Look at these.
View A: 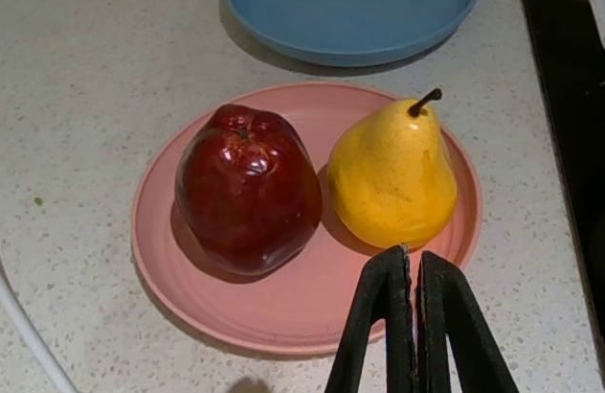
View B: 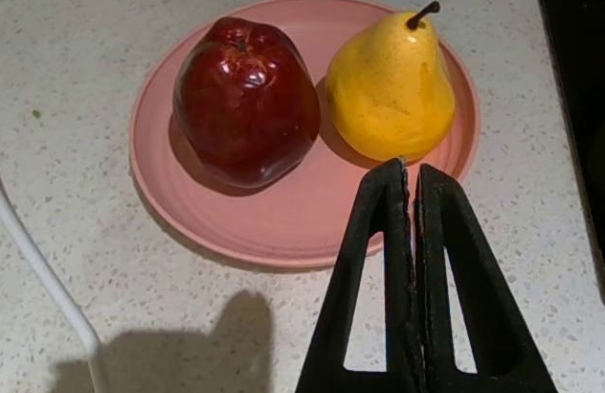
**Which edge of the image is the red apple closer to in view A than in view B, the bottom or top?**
bottom

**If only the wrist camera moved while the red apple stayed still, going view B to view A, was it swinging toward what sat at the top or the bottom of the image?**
the top

